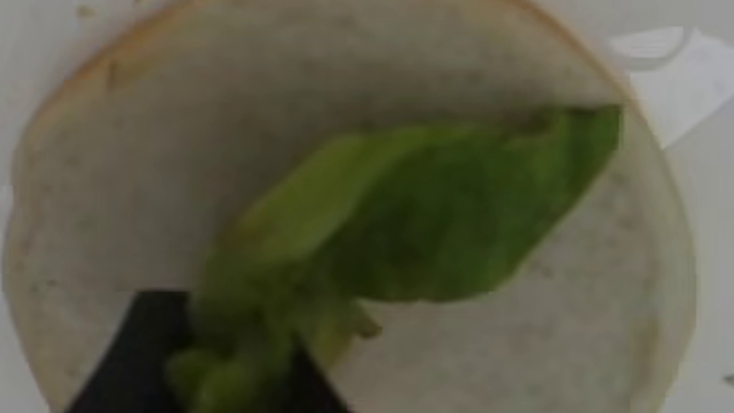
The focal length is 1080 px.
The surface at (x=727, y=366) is 0.0 centimeters above the table.
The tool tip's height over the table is 4.5 centimeters.
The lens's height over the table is 14.1 centimeters.
